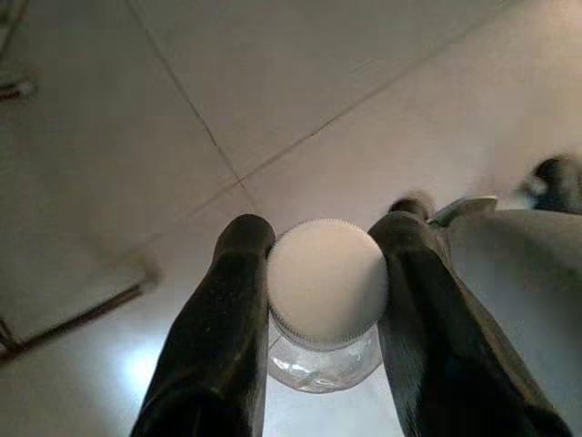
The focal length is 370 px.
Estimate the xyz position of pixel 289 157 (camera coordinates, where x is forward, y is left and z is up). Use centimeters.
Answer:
(61.7, 0.9, 9.7)

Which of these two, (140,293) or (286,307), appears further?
(140,293)

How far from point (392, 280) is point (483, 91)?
0.59 metres

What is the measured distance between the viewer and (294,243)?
0.08 m

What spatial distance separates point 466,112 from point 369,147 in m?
0.16

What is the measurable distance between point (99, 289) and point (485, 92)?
0.82 meters

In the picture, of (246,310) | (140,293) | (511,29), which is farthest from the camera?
(140,293)

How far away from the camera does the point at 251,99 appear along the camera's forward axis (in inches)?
24.19

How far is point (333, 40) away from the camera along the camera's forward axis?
0.58 metres

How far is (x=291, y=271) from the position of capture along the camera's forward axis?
81mm

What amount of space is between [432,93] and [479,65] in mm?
79

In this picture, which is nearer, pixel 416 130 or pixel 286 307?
pixel 286 307

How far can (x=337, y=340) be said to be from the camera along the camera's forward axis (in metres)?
0.08

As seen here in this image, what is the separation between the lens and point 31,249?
843mm

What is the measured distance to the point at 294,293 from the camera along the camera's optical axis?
79 mm

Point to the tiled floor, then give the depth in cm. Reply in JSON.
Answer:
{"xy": [273, 91], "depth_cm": 60.6}

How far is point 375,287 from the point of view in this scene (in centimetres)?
7.9

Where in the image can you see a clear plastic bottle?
[323, 360]

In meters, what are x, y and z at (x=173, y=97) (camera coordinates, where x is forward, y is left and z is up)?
(0.648, 0.214, 0.208)
